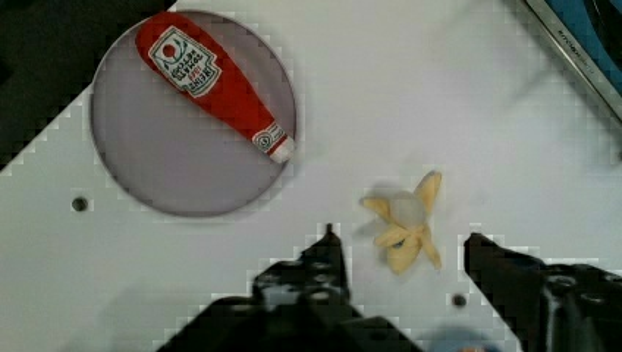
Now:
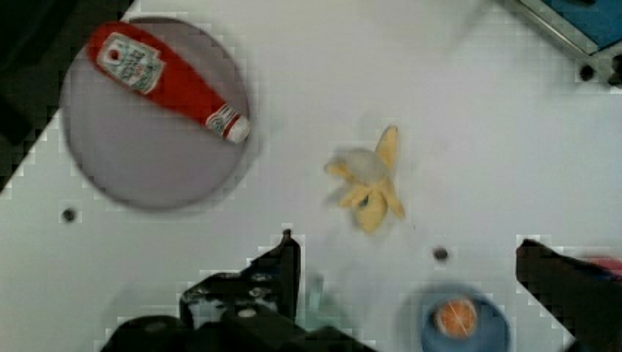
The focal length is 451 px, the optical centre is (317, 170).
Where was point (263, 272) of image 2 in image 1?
on the gripper
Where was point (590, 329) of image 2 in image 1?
on the gripper
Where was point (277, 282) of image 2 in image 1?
on the gripper
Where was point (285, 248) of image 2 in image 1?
on the gripper
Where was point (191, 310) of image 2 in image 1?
on the gripper
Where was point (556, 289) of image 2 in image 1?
on the gripper
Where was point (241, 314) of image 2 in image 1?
on the gripper
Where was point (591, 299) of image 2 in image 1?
on the gripper
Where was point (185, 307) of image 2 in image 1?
on the gripper
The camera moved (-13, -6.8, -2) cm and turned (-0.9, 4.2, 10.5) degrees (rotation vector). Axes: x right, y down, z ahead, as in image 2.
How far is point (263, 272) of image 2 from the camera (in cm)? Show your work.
Same point in image 1: it moves with the camera, so can't triangulate
Depth by eye ≈ 12.9 cm
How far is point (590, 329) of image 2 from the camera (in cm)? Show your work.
Same point in image 1: it moves with the camera, so can't triangulate
Depth by eye ≈ 12.6 cm
